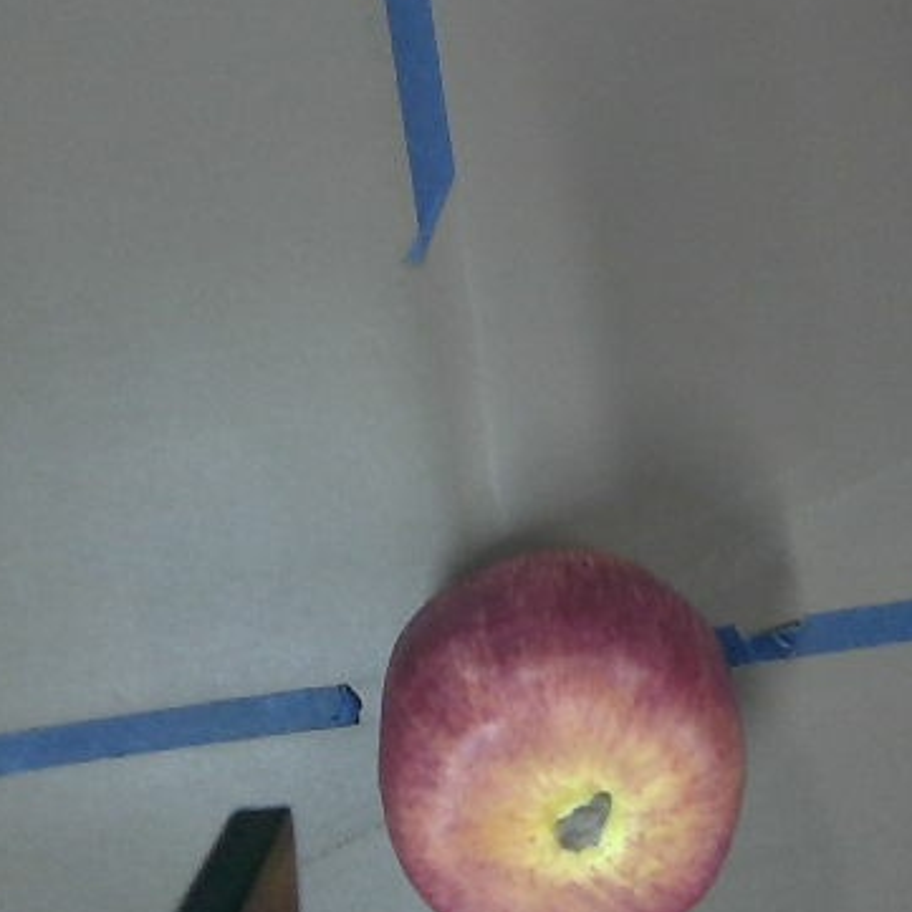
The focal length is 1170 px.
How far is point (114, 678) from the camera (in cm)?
27.7
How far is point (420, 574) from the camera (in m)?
0.27
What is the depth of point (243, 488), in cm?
27.3
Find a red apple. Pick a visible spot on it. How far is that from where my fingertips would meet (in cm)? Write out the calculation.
Where the fingertips would meet: at (644, 827), depth: about 16.0 cm
Red apple: at (562, 733), depth: about 21.1 cm
Forward = object depth - fingertip depth = 21.1 - 16.0 = 5.1 cm
Right of the fingertips: about -1.1 cm
Down from the fingertips: about 0.2 cm
Straight-line distance = sqrt(forward^2 + right^2 + down^2) = sqrt(5.1^2 + (-1.1)^2 + 0.2^2) = 5.2 cm
